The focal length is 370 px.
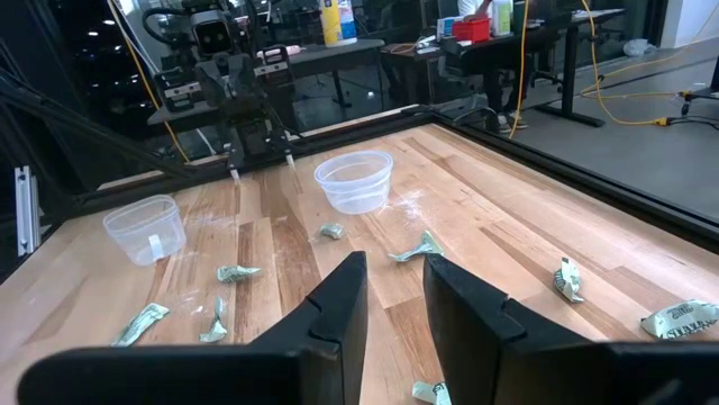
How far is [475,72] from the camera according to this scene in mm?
2586

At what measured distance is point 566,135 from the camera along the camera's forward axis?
2.610 m

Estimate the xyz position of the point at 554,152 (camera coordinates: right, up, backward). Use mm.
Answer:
(1254, 339, -2403)

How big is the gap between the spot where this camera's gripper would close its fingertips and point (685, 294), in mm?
288

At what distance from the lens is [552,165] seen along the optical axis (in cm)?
47.6

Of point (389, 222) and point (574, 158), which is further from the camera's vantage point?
point (574, 158)

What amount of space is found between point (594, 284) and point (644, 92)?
374.2cm

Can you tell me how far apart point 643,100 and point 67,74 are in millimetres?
4326

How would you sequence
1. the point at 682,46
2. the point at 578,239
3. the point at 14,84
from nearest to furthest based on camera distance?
1. the point at 578,239
2. the point at 14,84
3. the point at 682,46

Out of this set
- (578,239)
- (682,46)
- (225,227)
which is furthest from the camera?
(682,46)

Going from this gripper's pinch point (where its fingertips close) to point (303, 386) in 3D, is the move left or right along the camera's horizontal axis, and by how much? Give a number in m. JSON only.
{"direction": "left", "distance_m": 0.017}

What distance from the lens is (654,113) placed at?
2.685m

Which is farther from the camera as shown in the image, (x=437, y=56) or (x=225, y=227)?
(x=437, y=56)

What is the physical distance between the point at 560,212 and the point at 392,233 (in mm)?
185

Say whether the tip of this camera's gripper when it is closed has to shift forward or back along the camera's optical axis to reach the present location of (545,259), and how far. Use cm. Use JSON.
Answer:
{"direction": "forward", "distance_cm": 22.5}

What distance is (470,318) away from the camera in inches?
2.77

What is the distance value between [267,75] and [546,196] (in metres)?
0.417

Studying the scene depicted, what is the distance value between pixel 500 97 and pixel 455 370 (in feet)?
10.104

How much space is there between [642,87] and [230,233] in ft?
13.107

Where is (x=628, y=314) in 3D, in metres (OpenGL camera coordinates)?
(0.194, -0.081, -0.266)

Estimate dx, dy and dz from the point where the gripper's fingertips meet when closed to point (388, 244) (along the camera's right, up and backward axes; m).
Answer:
(0.015, -0.027, -0.294)

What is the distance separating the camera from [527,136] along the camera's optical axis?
271.1 cm

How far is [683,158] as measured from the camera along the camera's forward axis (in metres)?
2.043

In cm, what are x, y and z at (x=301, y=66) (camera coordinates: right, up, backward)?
(-20.6, 44.2, -117.8)

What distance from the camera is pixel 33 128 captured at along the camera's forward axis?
598 millimetres

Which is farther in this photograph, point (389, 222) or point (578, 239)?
point (389, 222)

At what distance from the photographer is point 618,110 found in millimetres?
2860
